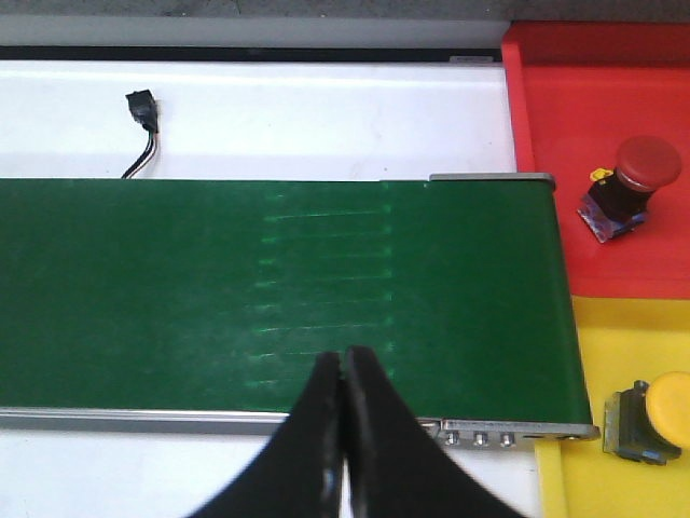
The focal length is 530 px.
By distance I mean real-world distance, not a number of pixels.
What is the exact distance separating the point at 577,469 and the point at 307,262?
0.668ft

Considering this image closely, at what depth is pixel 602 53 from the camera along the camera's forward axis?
45.3cm

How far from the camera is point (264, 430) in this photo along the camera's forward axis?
308 mm

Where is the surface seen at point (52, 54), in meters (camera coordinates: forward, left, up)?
(0.506, 0.273, 0.181)

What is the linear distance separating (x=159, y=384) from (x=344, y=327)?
0.10 m

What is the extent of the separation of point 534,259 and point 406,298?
7.9 cm

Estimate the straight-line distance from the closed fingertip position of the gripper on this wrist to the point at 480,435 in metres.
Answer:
0.19

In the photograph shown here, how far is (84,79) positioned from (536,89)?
0.40 meters

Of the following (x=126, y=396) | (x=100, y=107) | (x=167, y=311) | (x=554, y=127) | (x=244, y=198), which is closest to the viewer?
(x=126, y=396)

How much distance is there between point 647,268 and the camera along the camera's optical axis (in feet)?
1.24

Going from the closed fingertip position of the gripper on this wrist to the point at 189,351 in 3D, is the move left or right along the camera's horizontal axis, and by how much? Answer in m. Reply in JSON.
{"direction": "left", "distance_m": 0.088}

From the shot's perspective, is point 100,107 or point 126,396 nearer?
point 126,396

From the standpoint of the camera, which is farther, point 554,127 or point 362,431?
point 554,127

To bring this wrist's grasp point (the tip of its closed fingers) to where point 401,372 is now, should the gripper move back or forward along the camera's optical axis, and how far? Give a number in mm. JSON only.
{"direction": "forward", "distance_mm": 170}

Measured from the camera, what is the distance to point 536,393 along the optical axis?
0.912ft

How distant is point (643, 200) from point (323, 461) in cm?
34.6

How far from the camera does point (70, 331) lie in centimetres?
30.6

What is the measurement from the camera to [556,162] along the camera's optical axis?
0.42m

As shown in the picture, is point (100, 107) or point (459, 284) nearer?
point (459, 284)

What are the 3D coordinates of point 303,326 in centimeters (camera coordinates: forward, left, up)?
(30.1, 2.1, -4.5)

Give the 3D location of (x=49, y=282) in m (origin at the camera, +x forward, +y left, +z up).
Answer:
(0.321, 0.175, -0.021)

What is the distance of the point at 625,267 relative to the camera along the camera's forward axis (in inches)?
14.96

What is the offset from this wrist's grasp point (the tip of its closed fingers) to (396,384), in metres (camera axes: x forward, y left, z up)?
(0.168, -0.026, -0.042)

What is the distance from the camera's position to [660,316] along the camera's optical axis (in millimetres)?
348

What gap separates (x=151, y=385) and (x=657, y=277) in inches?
13.33

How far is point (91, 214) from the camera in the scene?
34.0 cm

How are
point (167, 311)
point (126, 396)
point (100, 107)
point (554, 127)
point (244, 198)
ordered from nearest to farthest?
point (126, 396)
point (167, 311)
point (244, 198)
point (554, 127)
point (100, 107)
